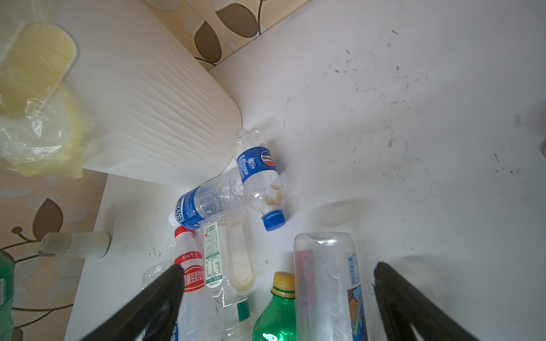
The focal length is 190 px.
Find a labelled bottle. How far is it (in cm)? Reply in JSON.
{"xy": [217, 197], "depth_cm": 29.5}
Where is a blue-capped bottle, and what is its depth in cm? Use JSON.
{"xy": [262, 181], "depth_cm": 27.2}
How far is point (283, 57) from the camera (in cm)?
40.9
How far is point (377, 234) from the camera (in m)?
0.23
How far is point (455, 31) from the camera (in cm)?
26.3
